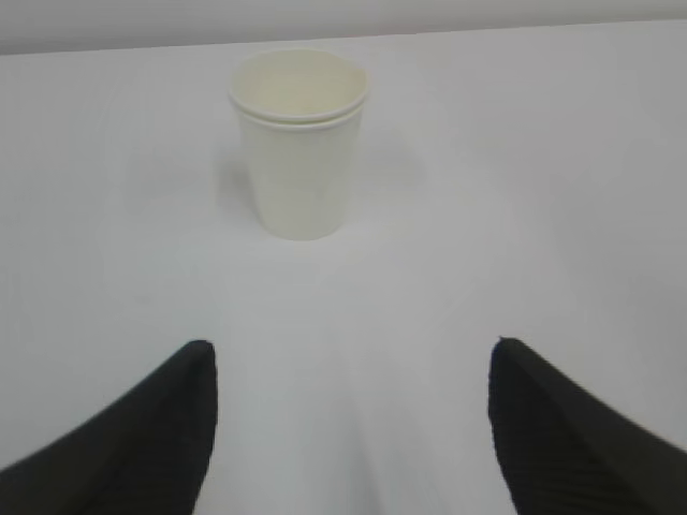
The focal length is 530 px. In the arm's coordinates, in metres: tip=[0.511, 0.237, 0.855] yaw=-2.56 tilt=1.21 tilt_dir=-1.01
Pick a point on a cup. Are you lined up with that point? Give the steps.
Cup: at (301, 140)
Going straight down, the gripper lands: below the picture
Offset right in the picture ≈ -0.023 m
Offset up in the picture ≈ 0.151 m
Picture right, in the arm's axes = (cos(yaw), sin(yaw)) = (cos(-2.56), sin(-2.56)) = (-0.836, -0.549)
Picture up, in the arm's axes = (-sin(yaw), cos(yaw)) = (0.549, -0.836)
Move = offset right × picture right + offset up × picture up = -0.023 × (-0.836, -0.549) + 0.151 × (0.549, -0.836) = (0.102, -0.114) m
Goal = tip + move = (0.511, 0.237) + (0.102, -0.114) = (0.613, 0.123) m
Distance to move = √(0.102² + (-0.114)²) = 0.153 m
Lined up (within 0.02 m)? 0.153 ≥ 0.02, so no
